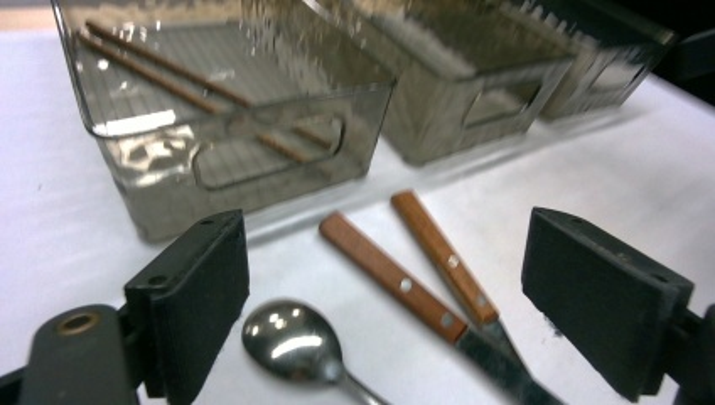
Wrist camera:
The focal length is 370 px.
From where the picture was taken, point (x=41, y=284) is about 17.2 cm away.
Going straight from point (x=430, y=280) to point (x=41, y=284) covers 19.8 cm.
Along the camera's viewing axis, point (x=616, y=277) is 7.0 cm out.
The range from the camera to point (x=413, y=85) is 24.6 cm.
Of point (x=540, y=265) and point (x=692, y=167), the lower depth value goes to point (x=540, y=265).
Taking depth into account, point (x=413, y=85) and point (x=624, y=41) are 33.0 cm apart.
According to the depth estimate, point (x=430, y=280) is 21.6 cm from the camera.
